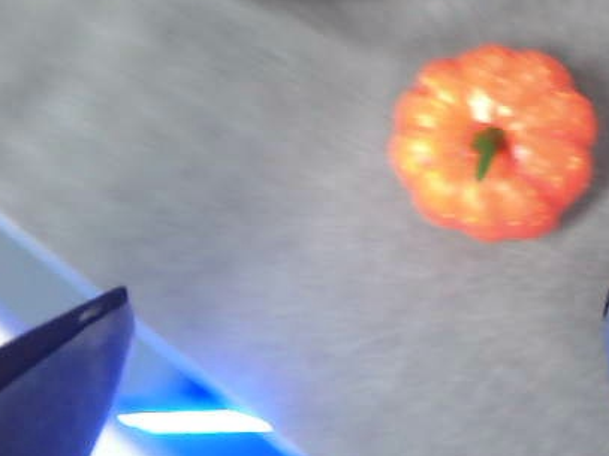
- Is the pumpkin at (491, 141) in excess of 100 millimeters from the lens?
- Yes.
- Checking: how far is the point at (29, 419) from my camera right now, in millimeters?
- 98 millimeters.
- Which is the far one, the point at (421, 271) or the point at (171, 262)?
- The point at (171, 262).
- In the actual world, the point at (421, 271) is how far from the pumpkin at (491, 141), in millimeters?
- 80 millimeters.
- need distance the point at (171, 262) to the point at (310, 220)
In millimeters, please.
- 78 millimeters.
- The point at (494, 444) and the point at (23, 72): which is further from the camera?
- The point at (23, 72).
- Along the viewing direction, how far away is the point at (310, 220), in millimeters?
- 329 millimeters.
